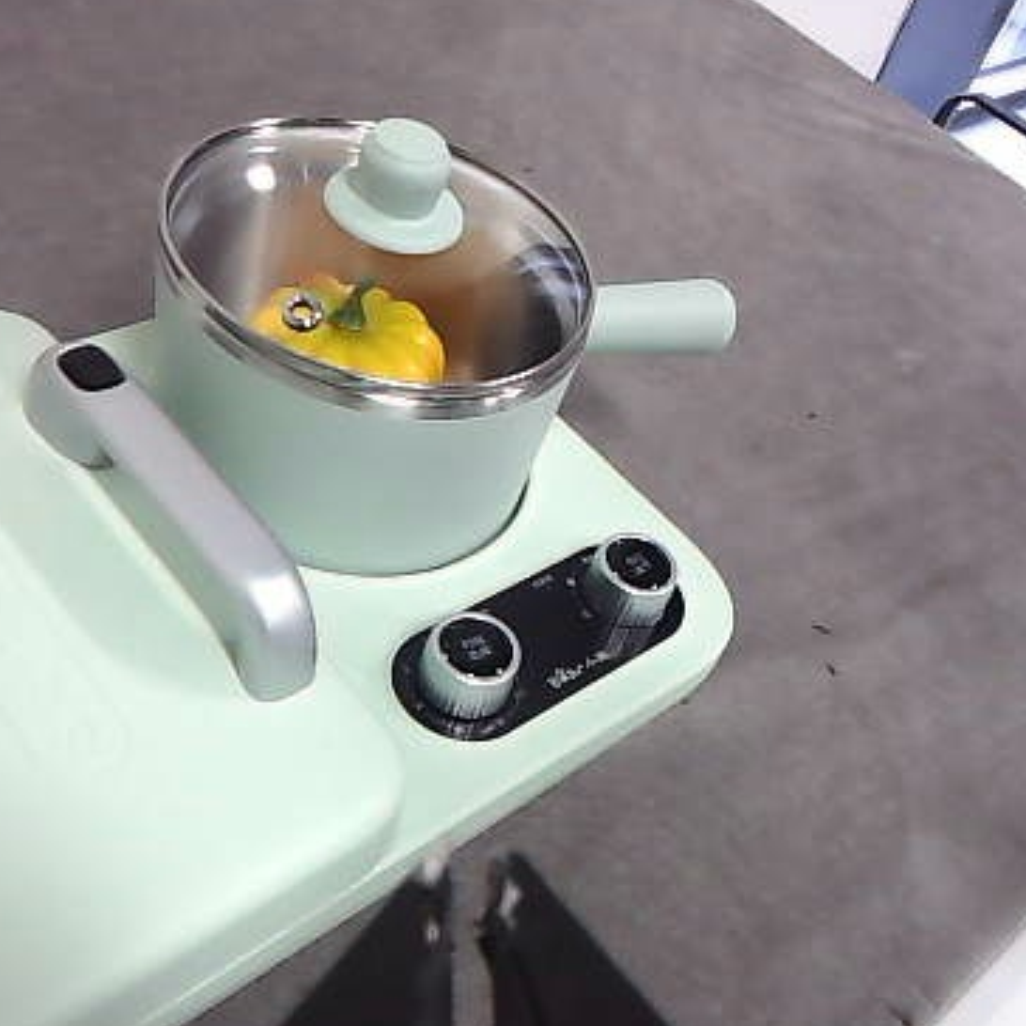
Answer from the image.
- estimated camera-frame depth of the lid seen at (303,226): 47.0 cm
